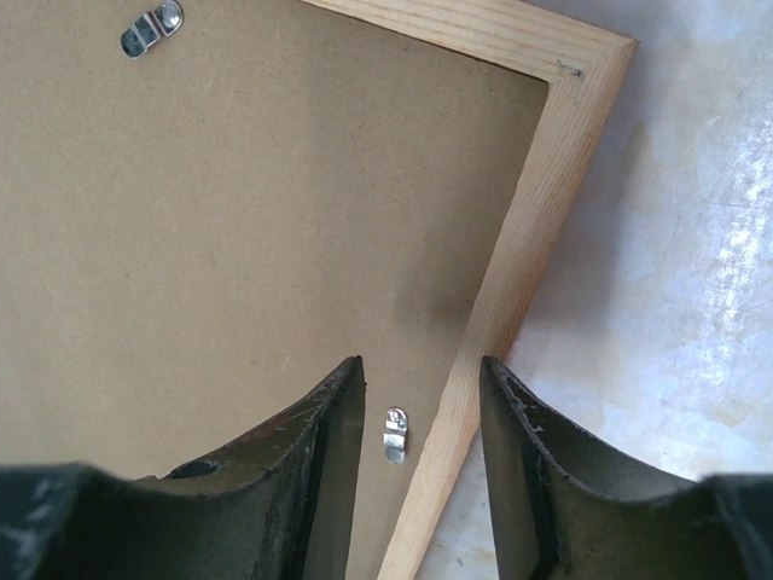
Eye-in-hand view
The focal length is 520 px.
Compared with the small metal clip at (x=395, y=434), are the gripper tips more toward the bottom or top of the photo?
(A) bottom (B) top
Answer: (B)
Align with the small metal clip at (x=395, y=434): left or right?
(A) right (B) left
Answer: (B)
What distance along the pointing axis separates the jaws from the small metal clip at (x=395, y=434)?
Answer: 0.2 in.
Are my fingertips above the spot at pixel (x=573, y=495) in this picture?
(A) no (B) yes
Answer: (B)
